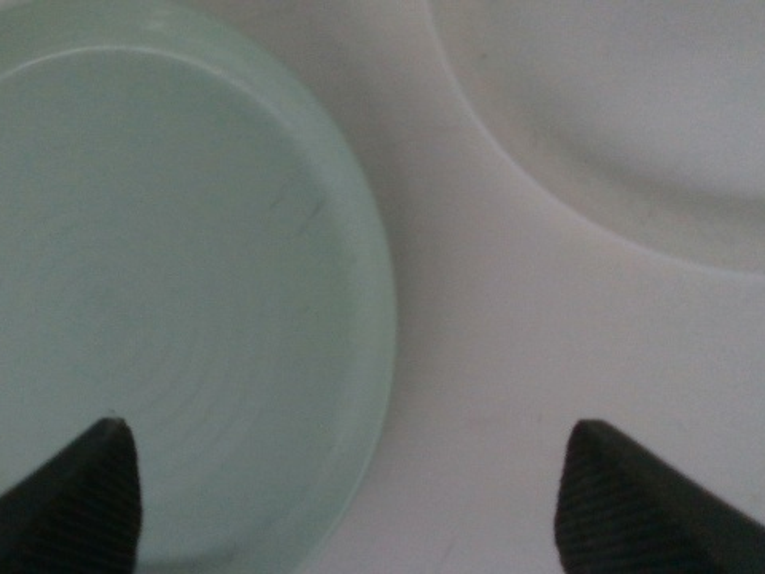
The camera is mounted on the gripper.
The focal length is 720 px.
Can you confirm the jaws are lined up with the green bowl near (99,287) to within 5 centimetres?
no
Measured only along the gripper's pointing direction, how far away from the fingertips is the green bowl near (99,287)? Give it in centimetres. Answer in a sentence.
Along where the gripper points, the separation between its tips and the green bowl near (99,287) is 10.5 centimetres.
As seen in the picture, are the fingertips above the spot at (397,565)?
Yes.
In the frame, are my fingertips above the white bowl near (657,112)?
No.
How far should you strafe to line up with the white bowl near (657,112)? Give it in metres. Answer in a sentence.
Measured left/right from the fingertips, the white bowl near (657,112) sits 0.088 metres right.
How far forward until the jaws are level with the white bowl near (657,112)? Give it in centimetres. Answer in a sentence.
Looking down the gripper's axis, the fingertips are behind the white bowl near (657,112) by 9.9 centimetres.
